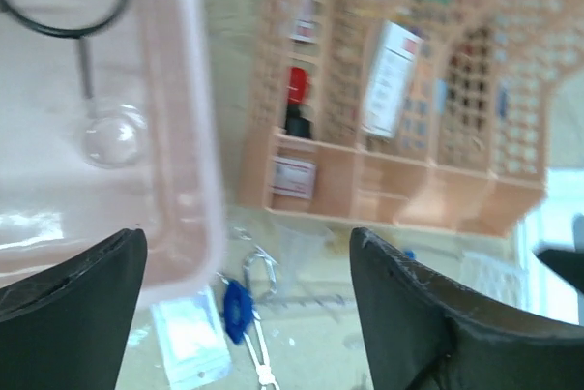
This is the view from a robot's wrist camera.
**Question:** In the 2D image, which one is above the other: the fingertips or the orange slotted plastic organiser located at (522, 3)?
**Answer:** The orange slotted plastic organiser located at (522, 3)

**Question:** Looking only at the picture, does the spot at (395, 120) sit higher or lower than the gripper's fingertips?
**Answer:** Higher

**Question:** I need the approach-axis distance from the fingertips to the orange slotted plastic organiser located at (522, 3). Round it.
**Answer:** 33 cm

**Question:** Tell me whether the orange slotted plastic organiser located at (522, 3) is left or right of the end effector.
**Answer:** Right

